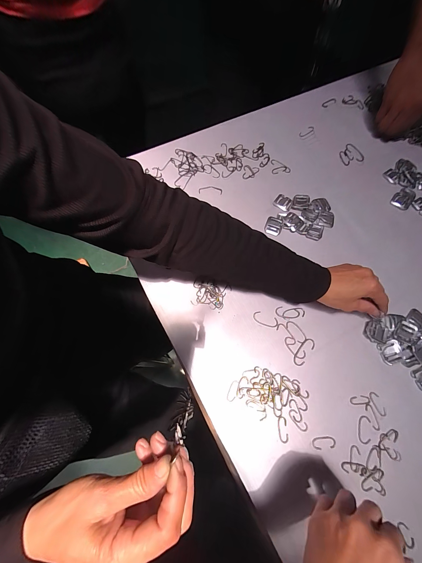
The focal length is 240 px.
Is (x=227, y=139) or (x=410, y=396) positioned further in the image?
(x=227, y=139)

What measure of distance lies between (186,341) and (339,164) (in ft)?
1.58

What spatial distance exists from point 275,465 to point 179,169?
1.739 feet

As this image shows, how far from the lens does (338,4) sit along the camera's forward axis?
20.27 inches

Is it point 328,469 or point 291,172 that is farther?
point 291,172

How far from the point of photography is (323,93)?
1.918ft

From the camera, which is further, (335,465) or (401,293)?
(401,293)

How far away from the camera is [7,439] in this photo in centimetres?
22.9

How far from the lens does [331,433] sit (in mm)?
324

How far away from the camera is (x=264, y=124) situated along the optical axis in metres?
0.55

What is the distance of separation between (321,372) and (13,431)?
1.271 feet

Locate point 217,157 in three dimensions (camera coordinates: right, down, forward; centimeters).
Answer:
(1.5, -25.5, 49.7)

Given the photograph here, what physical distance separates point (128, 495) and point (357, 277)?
1.134 ft

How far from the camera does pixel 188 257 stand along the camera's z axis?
29.5cm

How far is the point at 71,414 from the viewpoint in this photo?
0.28 m

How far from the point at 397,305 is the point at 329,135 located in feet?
1.29

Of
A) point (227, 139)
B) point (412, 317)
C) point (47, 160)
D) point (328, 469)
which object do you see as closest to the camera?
point (47, 160)

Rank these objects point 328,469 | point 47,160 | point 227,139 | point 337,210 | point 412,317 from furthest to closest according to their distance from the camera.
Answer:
point 227,139 → point 337,210 → point 412,317 → point 328,469 → point 47,160

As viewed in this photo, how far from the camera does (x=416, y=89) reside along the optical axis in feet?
1.49

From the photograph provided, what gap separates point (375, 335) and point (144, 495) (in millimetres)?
379

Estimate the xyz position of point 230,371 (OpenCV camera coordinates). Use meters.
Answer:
(0.031, 0.137, 0.351)

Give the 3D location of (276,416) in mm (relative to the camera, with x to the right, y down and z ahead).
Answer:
(95, 195, 330)

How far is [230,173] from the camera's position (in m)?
0.49
